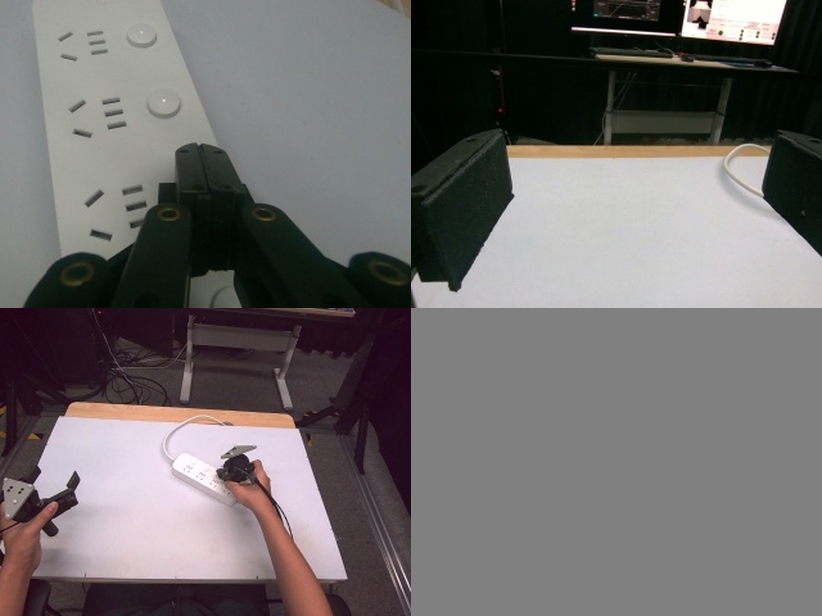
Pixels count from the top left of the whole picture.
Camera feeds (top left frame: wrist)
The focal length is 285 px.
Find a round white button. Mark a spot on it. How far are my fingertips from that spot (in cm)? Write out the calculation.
Where the fingertips would meet: pixel (188, 168), depth ≈ 11.2 cm
Round white button: pixel (163, 102), depth ≈ 12.5 cm
Forward = object depth − fingertip depth = 12.5 − 11.2 = 1.3 cm
Right of the fingertips ≈ -1.0 cm
Down from the fingertips ≈ -2.8 cm
Distance = √(forward² + right² + down²) = √(1.3² + (-1.0)² + (-2.8)²) = 3.2 cm
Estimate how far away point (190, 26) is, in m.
0.20
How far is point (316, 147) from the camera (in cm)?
16.0
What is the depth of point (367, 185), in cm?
15.2
